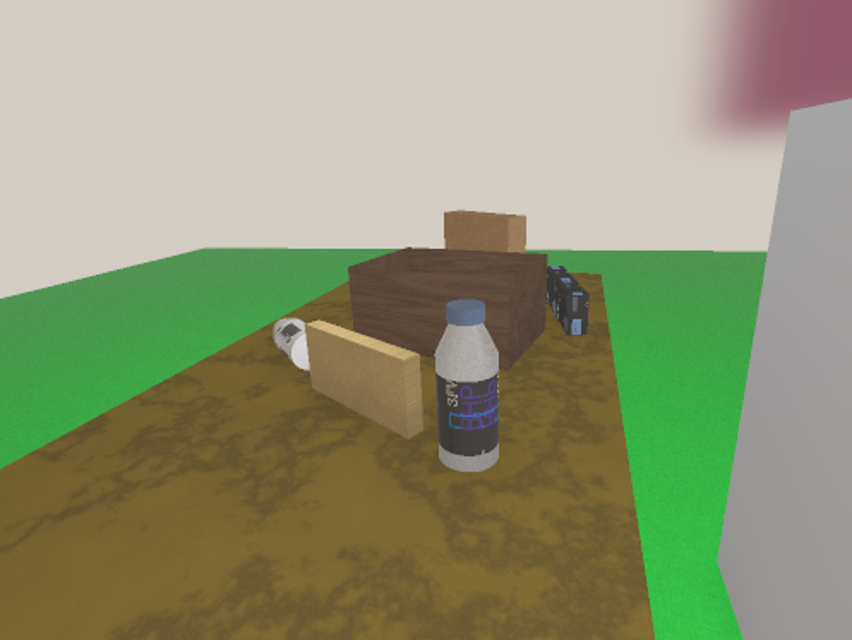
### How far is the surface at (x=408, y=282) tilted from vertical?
Approximately 0 deg.

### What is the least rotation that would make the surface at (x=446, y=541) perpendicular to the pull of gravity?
Approximately 0 deg.

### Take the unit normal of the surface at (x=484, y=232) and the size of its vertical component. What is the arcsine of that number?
Approximately 0 deg.

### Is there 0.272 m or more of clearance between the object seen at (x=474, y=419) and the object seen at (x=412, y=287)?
Nope.

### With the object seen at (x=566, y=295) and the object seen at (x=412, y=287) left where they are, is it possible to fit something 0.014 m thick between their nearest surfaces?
Yep.

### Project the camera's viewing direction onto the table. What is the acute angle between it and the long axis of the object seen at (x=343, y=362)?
Approximately 45 deg.

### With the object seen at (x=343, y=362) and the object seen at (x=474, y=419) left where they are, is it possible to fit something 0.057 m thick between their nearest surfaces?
Nope.

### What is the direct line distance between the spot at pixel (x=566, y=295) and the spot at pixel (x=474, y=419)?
Approximately 0.351 m.

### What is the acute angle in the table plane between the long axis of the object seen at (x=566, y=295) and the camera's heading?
Approximately 5 deg.

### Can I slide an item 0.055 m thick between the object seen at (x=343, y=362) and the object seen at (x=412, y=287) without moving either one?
Yep.

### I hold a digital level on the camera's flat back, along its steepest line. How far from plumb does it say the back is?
Approximately 18 deg.

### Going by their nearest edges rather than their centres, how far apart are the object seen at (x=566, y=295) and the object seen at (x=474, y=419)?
Approximately 0.298 m.

